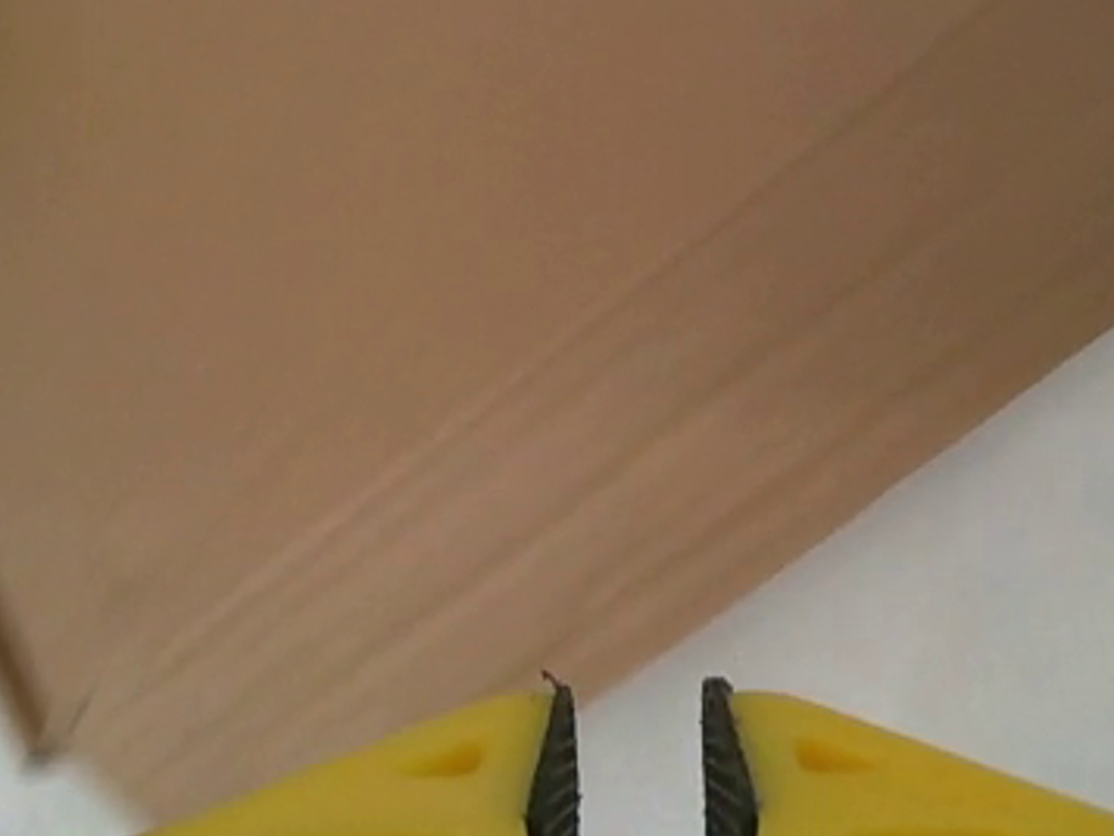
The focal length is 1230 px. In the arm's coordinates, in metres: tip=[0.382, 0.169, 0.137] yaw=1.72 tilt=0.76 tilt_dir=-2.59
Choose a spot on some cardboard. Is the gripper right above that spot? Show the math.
Cardboard: pixel (628, 23)
Going straight down, the gripper lands at: (900, 650)
Gap right in the picture ≈ -0.027 m
Gap up in the picture ≈ 0.097 m
Picture right, in the arm's axes = (cos(yaw), sin(yaw)) = (cos(1.72), sin(1.72)) = (-0.149, 0.989)
Picture up, in the arm's axes = (-sin(yaw), cos(yaw)) = (-0.989, -0.149)
Move = gap right × picture right + gap up × picture up = -0.027 × (-0.149, 0.989) + 0.097 × (-0.989, -0.149) = (-0.092, -0.041) m
Goal = tip + move = (0.382, 0.169) + (-0.092, -0.041) = (0.290, 0.128) m
Length of the move = √((-0.092)² + (-0.041)²) = 0.101 m
Lined up (within 0.02 m)? 0.101 ≥ 0.02, so no
